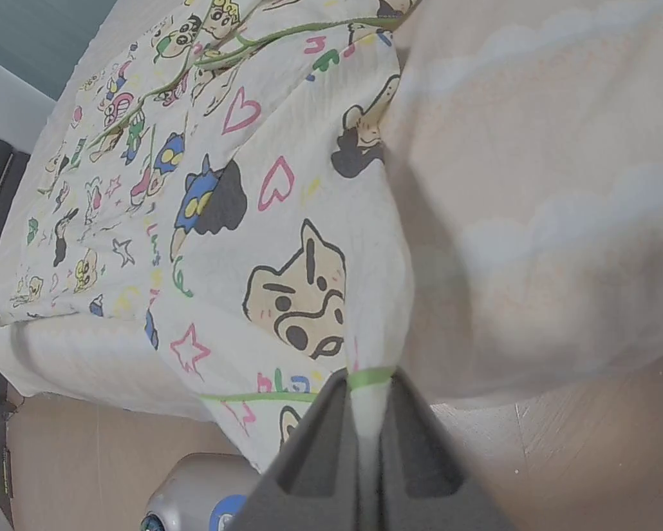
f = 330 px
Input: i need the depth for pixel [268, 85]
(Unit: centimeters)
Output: 12.9cm
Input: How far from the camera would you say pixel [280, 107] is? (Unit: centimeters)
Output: 12.2cm
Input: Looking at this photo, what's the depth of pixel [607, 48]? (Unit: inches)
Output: 3.3in
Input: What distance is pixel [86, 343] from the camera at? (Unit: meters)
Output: 0.227m
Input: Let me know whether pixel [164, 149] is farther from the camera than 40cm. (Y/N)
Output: N
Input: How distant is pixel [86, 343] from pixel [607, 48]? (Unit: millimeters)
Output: 355mm
